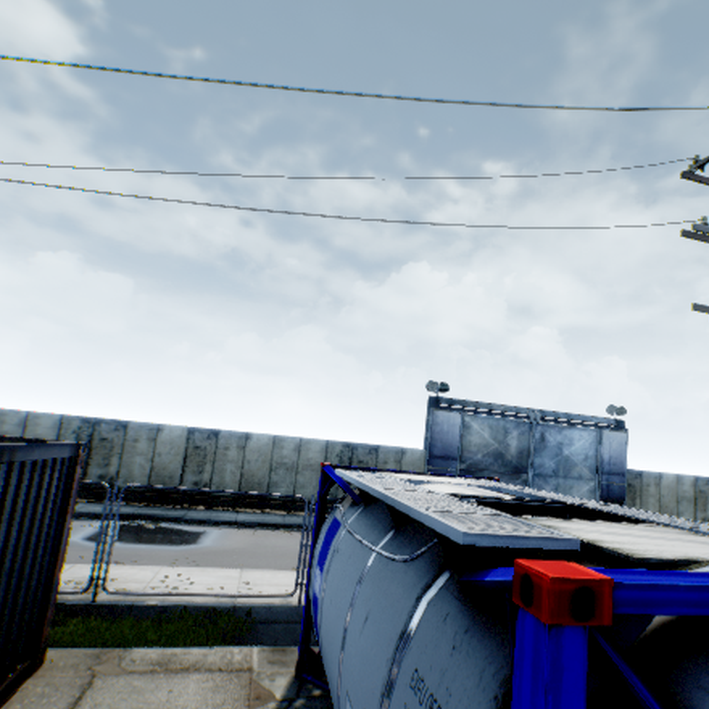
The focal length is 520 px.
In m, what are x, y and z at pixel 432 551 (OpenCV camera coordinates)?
(0.58, 1.44, 3.64)

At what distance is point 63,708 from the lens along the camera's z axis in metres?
6.45

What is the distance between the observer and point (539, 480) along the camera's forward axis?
2592cm

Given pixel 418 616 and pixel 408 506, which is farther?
pixel 408 506

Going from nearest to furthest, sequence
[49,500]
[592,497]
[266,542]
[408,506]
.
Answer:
[408,506]
[49,500]
[266,542]
[592,497]

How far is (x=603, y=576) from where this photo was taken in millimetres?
1492

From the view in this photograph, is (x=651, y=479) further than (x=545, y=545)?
Yes

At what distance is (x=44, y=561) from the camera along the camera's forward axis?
7253 millimetres

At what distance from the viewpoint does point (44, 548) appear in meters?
7.22

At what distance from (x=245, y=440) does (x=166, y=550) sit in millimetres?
8550

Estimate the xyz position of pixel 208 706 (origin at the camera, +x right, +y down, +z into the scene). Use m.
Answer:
(-1.75, 4.38, 6.58)

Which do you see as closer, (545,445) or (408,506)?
(408,506)

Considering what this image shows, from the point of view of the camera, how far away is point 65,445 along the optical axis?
734 cm

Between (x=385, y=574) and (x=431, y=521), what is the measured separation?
55.5 inches

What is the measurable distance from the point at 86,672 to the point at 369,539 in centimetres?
503

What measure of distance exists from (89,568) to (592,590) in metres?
13.7

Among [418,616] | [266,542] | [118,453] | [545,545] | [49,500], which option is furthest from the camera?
[118,453]

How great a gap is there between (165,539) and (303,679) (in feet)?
37.4

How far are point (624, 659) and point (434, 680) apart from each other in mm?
1373

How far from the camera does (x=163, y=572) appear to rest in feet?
41.3

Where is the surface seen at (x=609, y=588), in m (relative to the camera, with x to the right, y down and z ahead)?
(0.78, 0.71, 1.45)

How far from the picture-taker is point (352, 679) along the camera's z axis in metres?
3.93

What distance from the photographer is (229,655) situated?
813 cm
